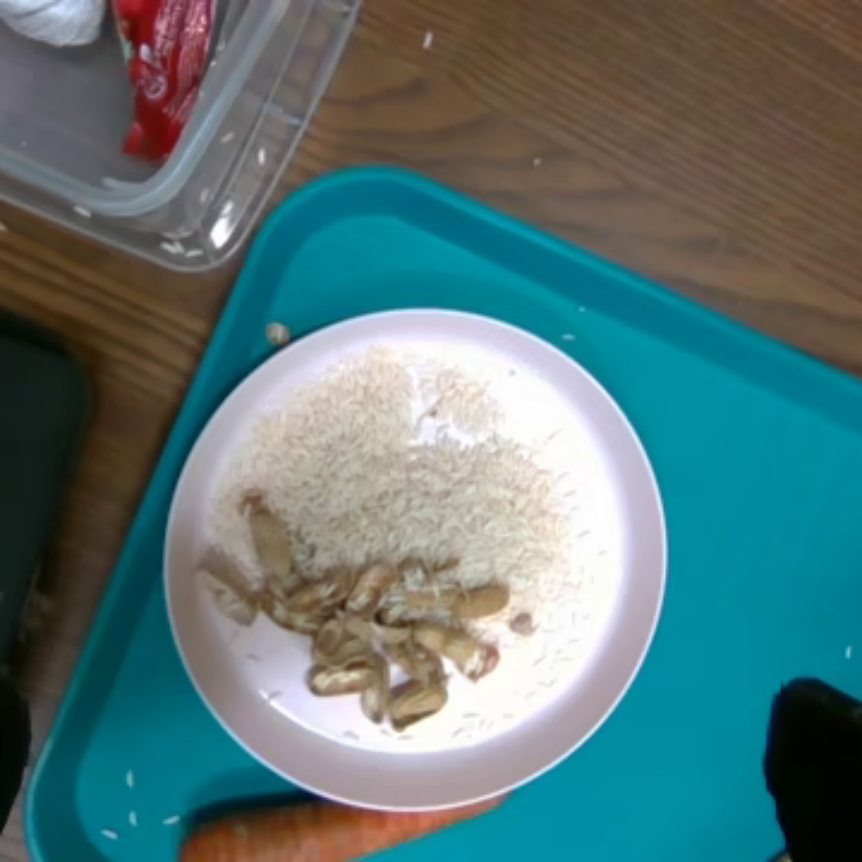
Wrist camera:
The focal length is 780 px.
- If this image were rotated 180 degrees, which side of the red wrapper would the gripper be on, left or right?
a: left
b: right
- a
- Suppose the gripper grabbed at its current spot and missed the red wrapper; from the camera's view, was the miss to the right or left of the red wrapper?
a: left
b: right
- b
